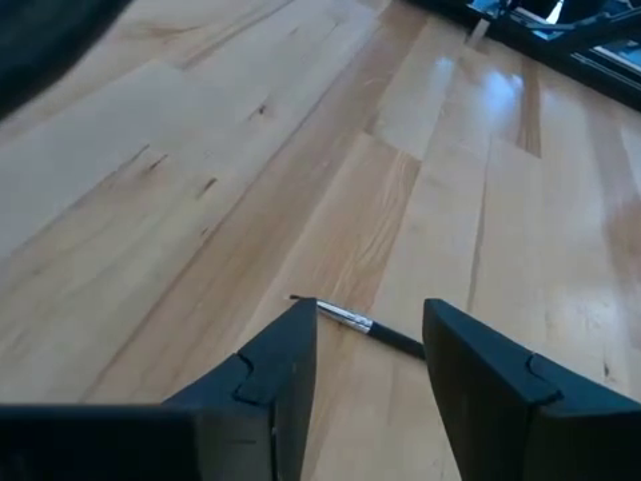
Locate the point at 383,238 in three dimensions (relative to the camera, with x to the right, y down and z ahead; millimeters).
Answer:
(33, -1, 222)

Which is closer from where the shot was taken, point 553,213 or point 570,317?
point 570,317

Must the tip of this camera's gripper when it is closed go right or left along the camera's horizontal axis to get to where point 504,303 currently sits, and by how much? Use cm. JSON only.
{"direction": "right", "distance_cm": 8.0}

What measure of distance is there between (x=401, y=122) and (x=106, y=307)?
0.736 feet

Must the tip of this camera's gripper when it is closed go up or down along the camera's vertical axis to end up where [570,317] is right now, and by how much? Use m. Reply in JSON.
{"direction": "down", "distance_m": 0.021}

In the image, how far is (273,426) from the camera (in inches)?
2.39

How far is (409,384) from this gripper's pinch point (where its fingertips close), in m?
0.077

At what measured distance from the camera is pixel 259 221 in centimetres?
20.6

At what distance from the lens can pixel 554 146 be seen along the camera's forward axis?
35.2 centimetres

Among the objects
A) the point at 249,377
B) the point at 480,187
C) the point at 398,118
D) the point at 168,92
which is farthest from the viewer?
the point at 398,118

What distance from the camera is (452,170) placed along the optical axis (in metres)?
0.281

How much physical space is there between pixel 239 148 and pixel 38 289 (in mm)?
118

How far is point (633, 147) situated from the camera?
404mm

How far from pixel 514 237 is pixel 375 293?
111 millimetres

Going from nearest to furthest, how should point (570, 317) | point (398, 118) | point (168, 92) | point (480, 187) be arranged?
point (570, 317) → point (168, 92) → point (480, 187) → point (398, 118)

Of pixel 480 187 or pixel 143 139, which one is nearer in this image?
pixel 143 139

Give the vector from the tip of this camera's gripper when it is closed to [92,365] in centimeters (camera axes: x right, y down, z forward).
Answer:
(-8.9, 2.1, 3.5)

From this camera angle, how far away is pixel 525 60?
47.1 centimetres

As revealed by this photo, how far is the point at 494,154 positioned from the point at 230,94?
0.190 metres

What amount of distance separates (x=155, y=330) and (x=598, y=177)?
1.141 feet

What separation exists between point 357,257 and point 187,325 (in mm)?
85

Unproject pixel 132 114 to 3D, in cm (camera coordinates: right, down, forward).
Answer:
(-9.7, -6.5, 22.7)

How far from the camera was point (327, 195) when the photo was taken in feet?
0.756

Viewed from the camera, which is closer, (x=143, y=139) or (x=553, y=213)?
(x=143, y=139)

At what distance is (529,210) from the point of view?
280 mm

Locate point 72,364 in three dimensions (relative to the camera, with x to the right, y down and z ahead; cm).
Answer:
(-8.1, 4.0, 14.2)

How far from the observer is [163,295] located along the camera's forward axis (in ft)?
0.547
